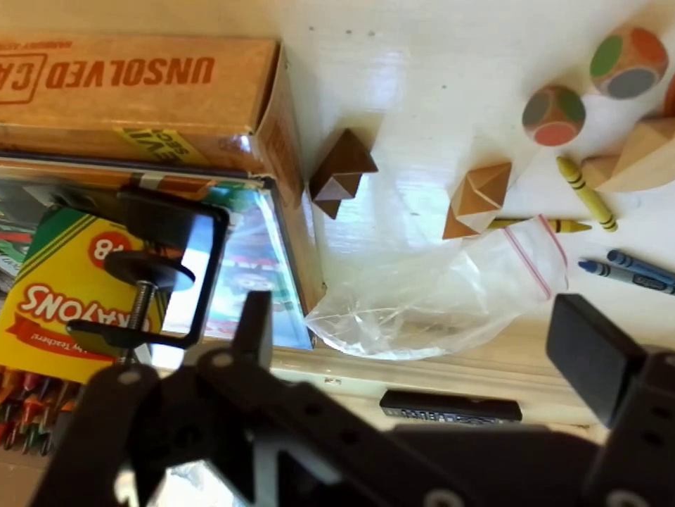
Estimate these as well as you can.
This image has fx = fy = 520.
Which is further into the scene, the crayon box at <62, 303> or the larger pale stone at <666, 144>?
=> the crayon box
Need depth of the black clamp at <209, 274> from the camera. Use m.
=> about 0.243 m
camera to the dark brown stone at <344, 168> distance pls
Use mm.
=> about 276 mm
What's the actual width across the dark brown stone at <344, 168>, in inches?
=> about 1.0 in
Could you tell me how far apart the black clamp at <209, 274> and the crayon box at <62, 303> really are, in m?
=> about 0.077 m
